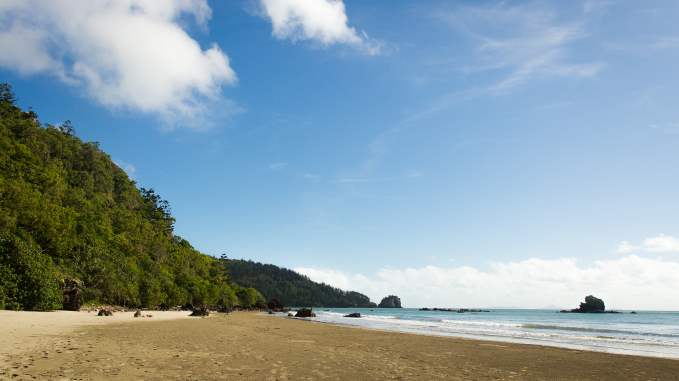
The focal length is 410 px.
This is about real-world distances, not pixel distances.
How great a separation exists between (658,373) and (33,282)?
46.6m

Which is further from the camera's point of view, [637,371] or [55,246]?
[55,246]

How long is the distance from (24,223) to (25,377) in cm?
5469

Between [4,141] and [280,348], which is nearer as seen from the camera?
[280,348]

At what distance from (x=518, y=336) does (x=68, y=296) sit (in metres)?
48.8

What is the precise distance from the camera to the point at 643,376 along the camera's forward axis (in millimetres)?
15148

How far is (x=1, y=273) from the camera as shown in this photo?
116 ft

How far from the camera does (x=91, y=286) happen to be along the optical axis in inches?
2462

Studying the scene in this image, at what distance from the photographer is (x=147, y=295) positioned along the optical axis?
7975 centimetres

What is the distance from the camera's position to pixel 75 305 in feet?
156

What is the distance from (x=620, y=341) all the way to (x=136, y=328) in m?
38.4

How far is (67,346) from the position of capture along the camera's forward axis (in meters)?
14.7

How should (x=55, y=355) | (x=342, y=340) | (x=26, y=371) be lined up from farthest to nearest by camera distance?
(x=342, y=340), (x=55, y=355), (x=26, y=371)

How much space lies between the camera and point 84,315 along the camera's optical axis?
1531 inches

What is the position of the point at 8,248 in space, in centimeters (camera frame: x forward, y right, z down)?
(3772, -3027, 530)

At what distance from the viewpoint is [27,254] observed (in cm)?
3891

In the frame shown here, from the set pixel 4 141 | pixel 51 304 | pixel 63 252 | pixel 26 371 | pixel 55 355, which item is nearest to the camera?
pixel 26 371

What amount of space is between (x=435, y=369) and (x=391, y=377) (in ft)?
9.41

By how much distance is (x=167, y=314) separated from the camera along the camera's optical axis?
58406 mm

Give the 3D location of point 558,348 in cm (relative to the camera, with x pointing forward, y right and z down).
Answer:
(2538, 1347, 972)

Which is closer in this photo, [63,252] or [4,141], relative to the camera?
[63,252]

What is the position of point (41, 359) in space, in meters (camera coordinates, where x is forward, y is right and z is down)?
(11.48, -8.29, 4.70)

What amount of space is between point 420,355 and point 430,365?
11.0 feet
